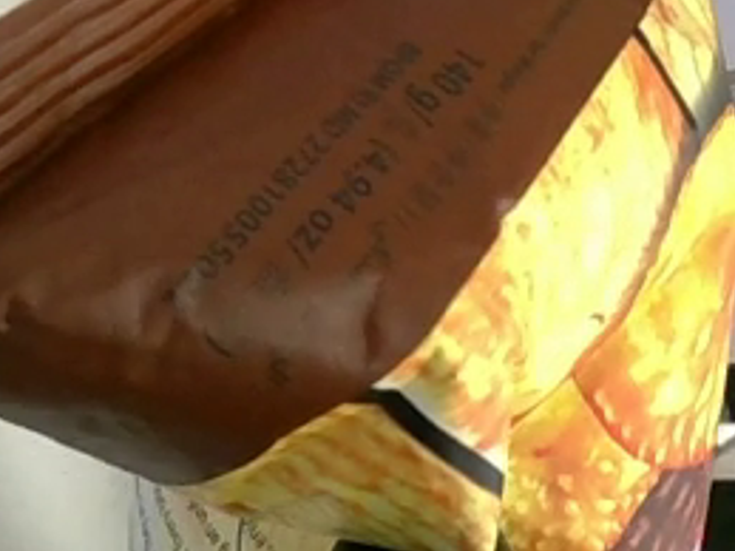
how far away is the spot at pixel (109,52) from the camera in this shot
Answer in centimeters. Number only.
10.1
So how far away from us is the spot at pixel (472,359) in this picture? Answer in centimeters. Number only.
9.9
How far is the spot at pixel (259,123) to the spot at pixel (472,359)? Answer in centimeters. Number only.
2.9
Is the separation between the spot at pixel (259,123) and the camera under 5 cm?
no
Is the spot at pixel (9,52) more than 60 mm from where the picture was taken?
yes
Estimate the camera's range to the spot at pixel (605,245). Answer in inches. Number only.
4.5
